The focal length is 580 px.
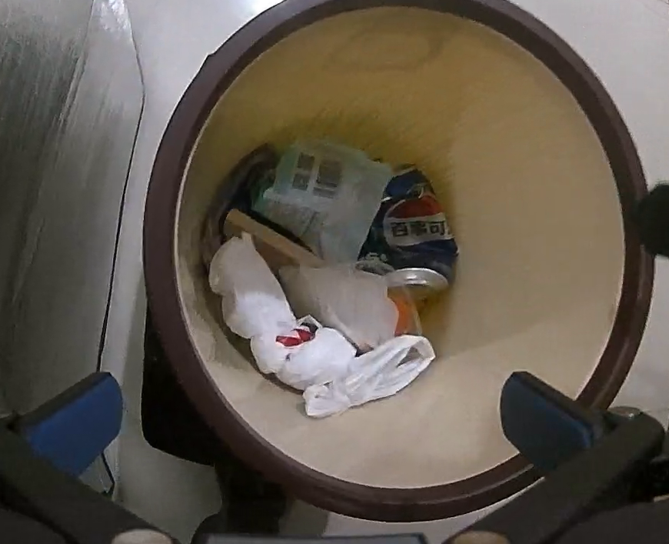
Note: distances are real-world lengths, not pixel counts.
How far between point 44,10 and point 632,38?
0.993 meters

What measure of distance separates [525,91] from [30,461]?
291 mm

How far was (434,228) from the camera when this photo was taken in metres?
0.442

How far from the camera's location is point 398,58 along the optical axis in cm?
29.7

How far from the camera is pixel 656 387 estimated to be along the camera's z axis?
91.2 centimetres

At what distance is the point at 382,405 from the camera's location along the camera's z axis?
37.6cm

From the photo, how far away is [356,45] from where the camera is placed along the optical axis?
0.905ft

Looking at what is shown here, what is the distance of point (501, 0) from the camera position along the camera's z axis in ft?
0.796

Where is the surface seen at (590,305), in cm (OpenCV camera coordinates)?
(14.3, 2.0, 29.8)

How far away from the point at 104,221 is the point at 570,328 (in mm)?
466

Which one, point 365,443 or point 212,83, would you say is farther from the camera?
point 365,443

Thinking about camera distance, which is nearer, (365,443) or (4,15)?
(4,15)

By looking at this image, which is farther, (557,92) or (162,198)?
(557,92)

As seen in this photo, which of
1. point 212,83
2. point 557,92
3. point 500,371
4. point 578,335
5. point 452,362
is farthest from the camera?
point 452,362

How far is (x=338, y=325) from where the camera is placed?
403 mm

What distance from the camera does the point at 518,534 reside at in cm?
6.5

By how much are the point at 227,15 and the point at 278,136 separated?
15.88 inches

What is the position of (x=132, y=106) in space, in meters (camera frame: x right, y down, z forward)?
(-0.226, -0.185, 0.598)

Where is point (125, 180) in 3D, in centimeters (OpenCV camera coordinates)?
(-25.3, -11.0, 65.8)

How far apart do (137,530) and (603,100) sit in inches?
11.01

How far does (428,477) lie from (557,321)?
0.124 meters

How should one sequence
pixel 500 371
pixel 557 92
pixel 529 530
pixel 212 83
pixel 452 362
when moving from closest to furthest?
pixel 529 530, pixel 212 83, pixel 557 92, pixel 500 371, pixel 452 362

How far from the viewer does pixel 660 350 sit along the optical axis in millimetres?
911
